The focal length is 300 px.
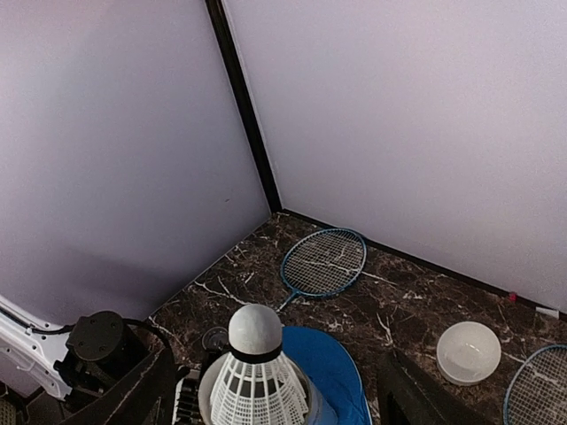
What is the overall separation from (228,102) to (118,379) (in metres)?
0.736

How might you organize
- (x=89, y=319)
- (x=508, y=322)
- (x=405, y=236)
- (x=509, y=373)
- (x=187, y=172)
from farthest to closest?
(x=187, y=172), (x=405, y=236), (x=508, y=322), (x=509, y=373), (x=89, y=319)

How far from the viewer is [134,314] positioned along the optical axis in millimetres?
751

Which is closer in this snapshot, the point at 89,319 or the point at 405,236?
the point at 89,319

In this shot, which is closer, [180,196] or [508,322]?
[508,322]

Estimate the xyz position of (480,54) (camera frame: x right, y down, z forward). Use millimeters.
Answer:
(324, -250, 358)

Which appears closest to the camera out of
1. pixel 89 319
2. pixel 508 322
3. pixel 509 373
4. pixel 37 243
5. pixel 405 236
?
pixel 89 319

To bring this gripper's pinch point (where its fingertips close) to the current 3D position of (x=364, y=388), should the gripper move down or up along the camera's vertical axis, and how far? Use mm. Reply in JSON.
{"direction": "down", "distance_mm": 263}

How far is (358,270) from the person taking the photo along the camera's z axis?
69.4 centimetres

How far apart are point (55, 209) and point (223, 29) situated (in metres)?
0.604

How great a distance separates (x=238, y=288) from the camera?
74.7 cm

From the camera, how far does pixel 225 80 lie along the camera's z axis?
772 mm

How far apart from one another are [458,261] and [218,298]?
23.19 inches

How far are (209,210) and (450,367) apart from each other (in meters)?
0.713

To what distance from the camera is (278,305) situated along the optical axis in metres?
0.673

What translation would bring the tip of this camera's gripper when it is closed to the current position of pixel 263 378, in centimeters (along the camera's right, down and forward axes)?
(-0.6, 3.0, 4.1)

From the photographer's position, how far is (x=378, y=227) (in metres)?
0.746

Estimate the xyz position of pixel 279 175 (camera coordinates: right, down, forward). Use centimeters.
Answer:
(1.3, -11.5, 92.8)

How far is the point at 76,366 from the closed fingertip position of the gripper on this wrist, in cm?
30.5

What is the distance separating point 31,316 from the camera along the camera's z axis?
0.278 meters

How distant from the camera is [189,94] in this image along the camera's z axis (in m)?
0.708

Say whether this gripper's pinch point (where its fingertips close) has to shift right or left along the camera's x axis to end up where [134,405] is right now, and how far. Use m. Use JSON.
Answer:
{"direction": "left", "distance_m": 0.037}

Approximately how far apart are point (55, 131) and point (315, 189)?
26.52 inches

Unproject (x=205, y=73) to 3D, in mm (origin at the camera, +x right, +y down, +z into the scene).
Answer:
(-183, -363, 721)

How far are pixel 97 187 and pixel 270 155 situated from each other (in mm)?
503

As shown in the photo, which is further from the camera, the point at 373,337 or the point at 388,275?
the point at 388,275

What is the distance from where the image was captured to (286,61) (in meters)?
0.650
